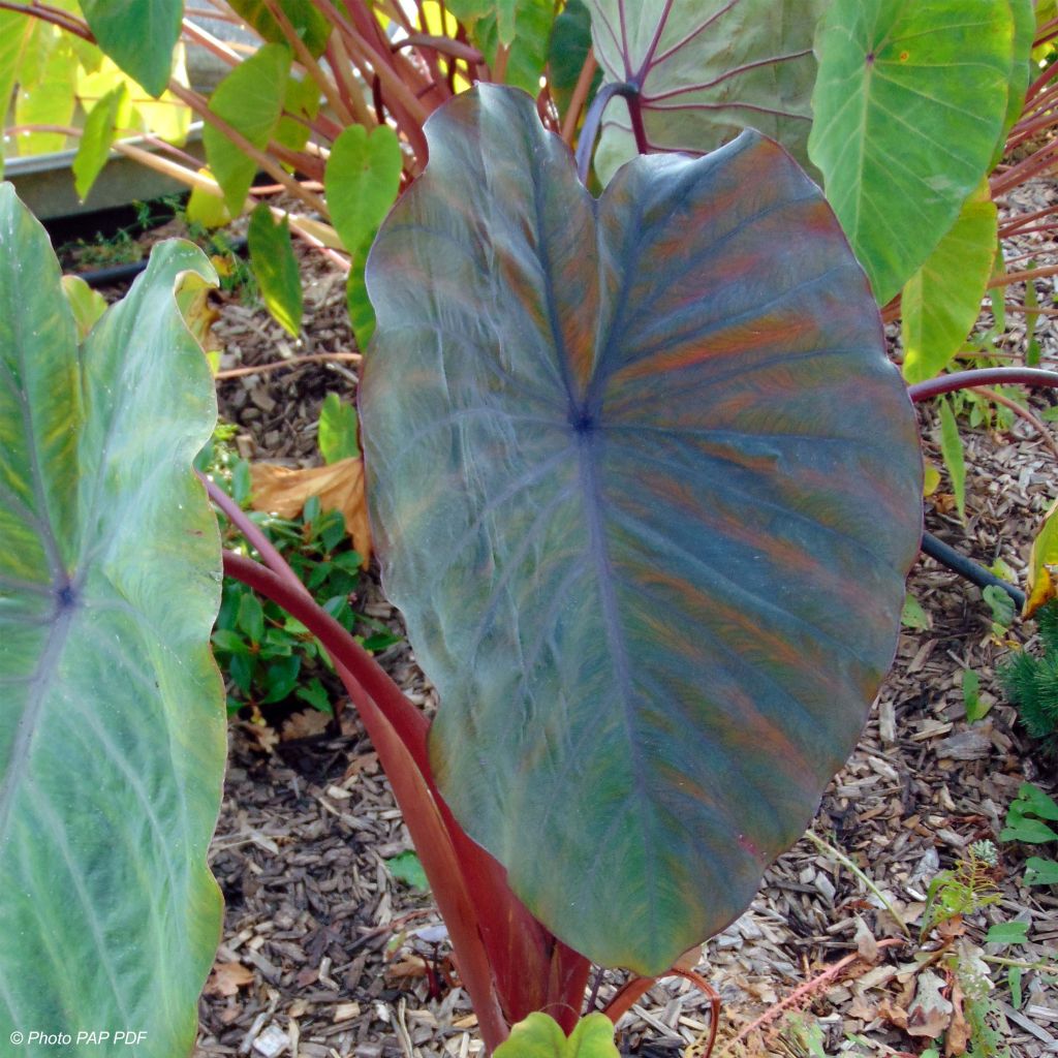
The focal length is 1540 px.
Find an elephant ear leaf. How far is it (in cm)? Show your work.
Position in the image: (632, 511)
Edge pixels: (525, 98), (677, 956)
Size in pixels = √((677 − 525)² + (956 − 98)²) = 871 px
Actual size ≈ 45.0 cm
Distance from the camera = focal length × actual size ÷ size in pixels = 1540 × 45.0 ÷ 871 = 79.6 cm
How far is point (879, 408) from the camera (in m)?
0.793
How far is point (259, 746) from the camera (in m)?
1.205
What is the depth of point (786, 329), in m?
0.807
